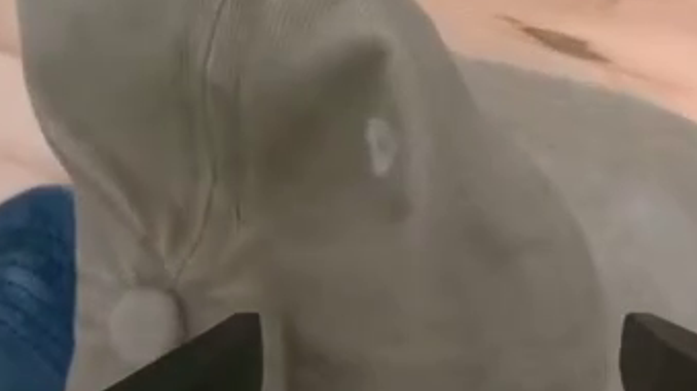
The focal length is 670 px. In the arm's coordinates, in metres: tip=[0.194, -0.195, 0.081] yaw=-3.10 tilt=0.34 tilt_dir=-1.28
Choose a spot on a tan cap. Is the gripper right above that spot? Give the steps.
Tan cap: pixel (350, 225)
Spot straight below the gripper: (446, 279)
Offset right in the image ≈ -0.017 m
Offset up in the image ≈ 0.019 m
Image right, in the arm's axes = (cos(yaw), sin(yaw)) = (cos(-3.10), sin(-3.10)) = (-0.999, -0.042)
Image up, in the arm's axes = (-sin(yaw), cos(yaw)) = (0.042, -0.999)
Move = offset right × image right + offset up × image up = -0.017 × (-0.999, -0.042) + 0.019 × (0.042, -0.999) = (0.018, -0.018) m
Target = tip + move = (0.194, -0.195) + (0.018, -0.018) = (0.212, -0.213) m
Length of the move = √(0.018² + (-0.018)²) = 0.025 m
Lined up (within 0.02 m)? 0.025 ≥ 0.02, so no
